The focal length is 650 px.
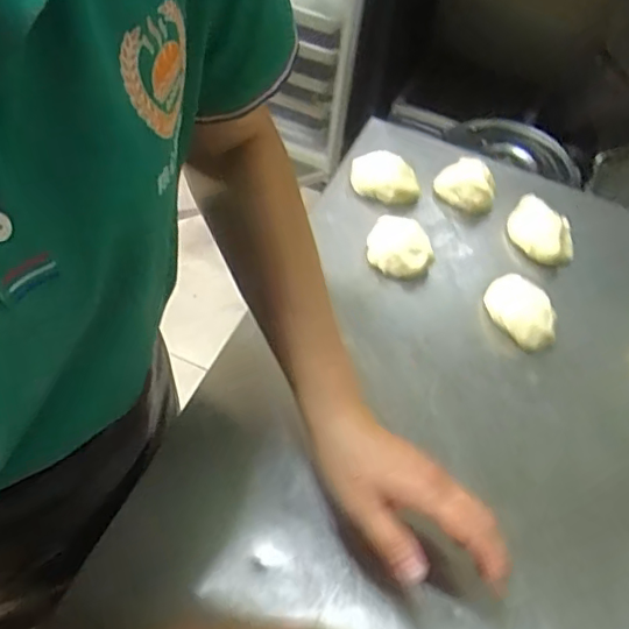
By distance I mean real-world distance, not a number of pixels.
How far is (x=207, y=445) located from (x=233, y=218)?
25.8cm

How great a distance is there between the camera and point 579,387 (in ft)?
1.975

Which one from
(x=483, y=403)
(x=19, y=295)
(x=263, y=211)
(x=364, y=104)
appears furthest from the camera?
(x=364, y=104)

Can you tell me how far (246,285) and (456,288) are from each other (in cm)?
26.7

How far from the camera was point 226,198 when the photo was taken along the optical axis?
46.7cm

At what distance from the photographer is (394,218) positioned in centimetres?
65.7

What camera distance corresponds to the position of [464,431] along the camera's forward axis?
588 mm

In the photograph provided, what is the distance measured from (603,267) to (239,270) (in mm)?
433

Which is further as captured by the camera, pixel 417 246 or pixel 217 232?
pixel 417 246

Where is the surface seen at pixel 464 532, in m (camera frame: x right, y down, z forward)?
(0.094, 0.137, 0.411)

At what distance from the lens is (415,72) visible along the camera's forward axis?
68.66 inches

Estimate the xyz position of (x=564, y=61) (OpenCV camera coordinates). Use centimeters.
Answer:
(67.8, -68.8, 177.2)

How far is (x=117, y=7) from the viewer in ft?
0.789

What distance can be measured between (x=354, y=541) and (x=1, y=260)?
1.175 ft

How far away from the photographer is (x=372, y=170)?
2.344 feet

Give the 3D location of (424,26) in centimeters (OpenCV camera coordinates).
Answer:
(29.0, -75.9, 171.8)

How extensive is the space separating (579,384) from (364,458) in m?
0.280

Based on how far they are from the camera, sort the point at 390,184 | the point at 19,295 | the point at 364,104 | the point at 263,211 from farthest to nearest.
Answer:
the point at 364,104, the point at 390,184, the point at 263,211, the point at 19,295

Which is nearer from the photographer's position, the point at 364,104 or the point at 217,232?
the point at 217,232

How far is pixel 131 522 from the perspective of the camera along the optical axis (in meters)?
0.598

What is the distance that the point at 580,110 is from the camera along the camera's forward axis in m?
1.758

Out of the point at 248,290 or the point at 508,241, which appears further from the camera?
the point at 508,241

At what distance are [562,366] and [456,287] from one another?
0.418 ft
